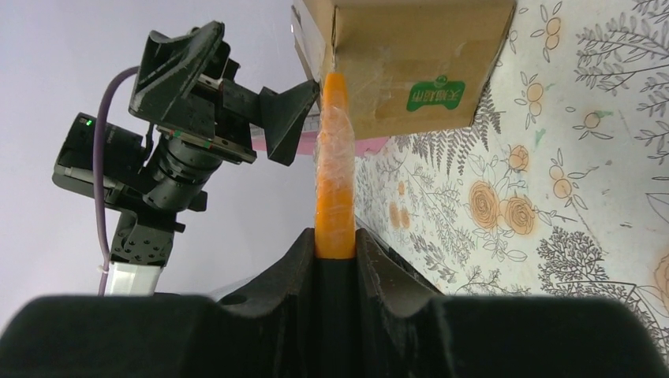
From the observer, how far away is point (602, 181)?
173 mm

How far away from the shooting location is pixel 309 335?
0.088 m

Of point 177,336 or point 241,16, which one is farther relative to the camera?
point 241,16

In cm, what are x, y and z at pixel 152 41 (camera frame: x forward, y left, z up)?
(27.4, 15.0, 12.3)

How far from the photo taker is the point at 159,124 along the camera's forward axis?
243 millimetres

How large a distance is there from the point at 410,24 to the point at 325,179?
0.131 metres

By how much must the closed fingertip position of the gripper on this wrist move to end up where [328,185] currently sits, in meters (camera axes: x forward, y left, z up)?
(-0.026, 0.002, 0.021)

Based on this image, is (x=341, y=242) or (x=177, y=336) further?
(x=341, y=242)

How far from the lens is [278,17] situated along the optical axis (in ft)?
2.455

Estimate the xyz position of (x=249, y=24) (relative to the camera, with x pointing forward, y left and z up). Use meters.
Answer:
(0.740, 0.192, 0.369)

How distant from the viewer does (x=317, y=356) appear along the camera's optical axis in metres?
0.092

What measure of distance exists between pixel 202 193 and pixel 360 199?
35.4 cm

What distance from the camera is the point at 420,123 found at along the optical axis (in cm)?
26.2

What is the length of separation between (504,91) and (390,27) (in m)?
0.095

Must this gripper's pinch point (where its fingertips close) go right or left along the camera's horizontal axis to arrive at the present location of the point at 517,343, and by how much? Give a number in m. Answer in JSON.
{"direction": "right", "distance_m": 0.017}

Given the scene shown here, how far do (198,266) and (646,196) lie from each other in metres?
0.826

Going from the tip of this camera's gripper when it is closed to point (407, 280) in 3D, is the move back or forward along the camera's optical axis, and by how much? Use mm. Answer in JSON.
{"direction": "back", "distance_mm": 62}

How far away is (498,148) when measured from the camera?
0.247 m

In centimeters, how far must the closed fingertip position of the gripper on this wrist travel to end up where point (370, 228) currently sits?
48.2

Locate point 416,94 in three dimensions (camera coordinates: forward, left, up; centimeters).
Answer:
(24.1, -5.6, 7.0)

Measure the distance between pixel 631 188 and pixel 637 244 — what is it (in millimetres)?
27

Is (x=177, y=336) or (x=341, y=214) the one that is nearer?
(x=177, y=336)

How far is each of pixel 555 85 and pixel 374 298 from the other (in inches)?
7.36

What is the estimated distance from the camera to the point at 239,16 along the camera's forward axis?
0.732 m

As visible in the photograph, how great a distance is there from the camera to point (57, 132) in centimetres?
70.2

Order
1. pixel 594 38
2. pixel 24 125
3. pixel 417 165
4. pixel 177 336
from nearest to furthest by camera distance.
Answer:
pixel 177 336 → pixel 594 38 → pixel 417 165 → pixel 24 125

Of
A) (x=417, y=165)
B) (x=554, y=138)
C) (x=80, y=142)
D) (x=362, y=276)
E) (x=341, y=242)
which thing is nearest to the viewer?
(x=362, y=276)
